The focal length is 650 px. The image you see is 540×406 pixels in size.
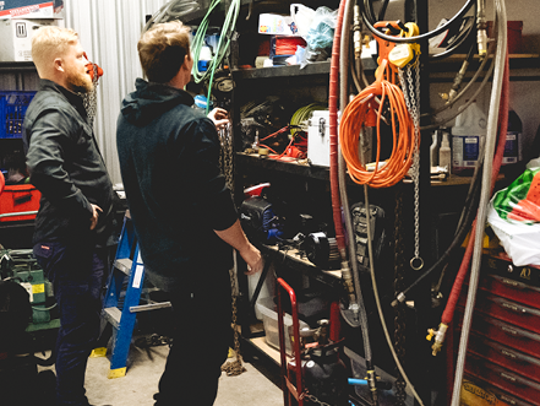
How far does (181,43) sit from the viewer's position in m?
2.51

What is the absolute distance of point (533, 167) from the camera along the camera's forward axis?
259cm

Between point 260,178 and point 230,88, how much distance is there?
2.45 ft

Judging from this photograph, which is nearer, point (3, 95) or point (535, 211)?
point (535, 211)

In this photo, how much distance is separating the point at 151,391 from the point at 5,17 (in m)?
2.87

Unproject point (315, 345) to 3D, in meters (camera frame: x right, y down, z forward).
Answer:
(0.19, 0.59, 2.70)

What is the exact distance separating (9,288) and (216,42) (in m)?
1.95

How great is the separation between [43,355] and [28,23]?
7.66ft

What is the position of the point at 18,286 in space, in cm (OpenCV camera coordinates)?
(-139, 46, 354)

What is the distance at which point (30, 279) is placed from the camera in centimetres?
426

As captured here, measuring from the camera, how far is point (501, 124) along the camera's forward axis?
2368 millimetres

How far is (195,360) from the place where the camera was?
2619mm

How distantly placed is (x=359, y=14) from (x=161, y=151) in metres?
0.95

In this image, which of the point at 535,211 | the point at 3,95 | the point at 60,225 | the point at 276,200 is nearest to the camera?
the point at 535,211

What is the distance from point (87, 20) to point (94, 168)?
8.24ft

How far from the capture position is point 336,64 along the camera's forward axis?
266 cm

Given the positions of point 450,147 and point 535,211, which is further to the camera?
point 450,147

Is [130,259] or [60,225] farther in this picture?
[130,259]

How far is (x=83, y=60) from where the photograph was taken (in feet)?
10.4

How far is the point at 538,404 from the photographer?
7.69 ft

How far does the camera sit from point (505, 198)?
2.46 metres

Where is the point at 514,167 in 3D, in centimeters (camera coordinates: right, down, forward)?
(108, -16, 290)

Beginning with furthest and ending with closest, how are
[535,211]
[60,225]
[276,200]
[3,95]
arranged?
1. [3,95]
2. [276,200]
3. [60,225]
4. [535,211]
